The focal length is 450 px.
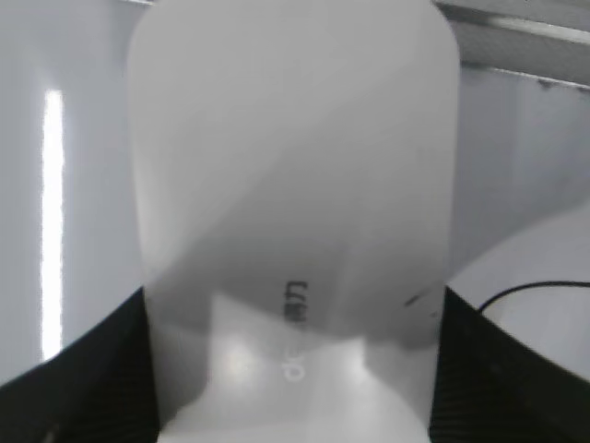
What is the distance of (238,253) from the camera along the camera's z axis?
0.09 metres

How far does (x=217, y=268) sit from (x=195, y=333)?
0.02 meters

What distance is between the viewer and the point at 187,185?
0.274ft

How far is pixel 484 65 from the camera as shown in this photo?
0.11 m

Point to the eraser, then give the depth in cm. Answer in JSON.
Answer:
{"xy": [290, 185], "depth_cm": 8.2}

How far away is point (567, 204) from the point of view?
0.384 feet

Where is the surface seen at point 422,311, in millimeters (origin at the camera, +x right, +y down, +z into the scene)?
(25, 22, 92)

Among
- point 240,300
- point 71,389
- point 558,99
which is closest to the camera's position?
point 71,389

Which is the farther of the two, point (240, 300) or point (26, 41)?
point (26, 41)

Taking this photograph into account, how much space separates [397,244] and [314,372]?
3.2cm

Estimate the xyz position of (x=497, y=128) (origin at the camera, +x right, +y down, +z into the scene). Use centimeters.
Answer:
(5.0, -1.9, 11.4)

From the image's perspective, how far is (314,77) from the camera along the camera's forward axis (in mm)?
78

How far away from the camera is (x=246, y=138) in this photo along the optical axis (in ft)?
0.26

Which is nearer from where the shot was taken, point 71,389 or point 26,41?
point 71,389

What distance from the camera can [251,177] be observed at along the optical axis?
0.08m

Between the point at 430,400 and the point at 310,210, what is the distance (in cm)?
5.1

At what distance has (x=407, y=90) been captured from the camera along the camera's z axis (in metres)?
0.08

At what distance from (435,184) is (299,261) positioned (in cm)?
2.9
